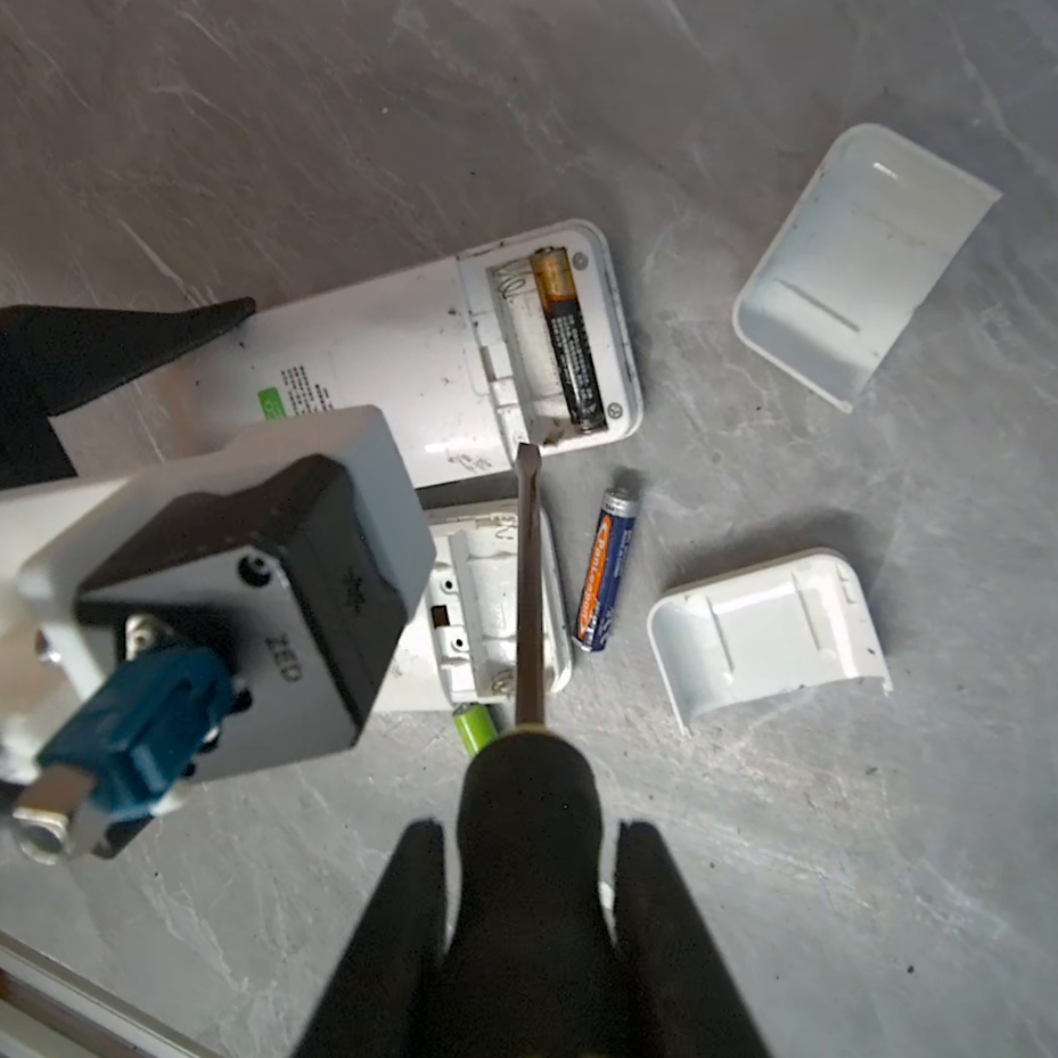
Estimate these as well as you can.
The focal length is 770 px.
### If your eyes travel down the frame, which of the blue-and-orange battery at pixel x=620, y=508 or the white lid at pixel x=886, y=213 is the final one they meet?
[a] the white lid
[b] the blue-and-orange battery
b

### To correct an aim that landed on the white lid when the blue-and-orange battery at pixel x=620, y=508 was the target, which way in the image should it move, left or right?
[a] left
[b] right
a

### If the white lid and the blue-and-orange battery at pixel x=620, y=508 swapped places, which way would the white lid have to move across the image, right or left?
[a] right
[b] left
b

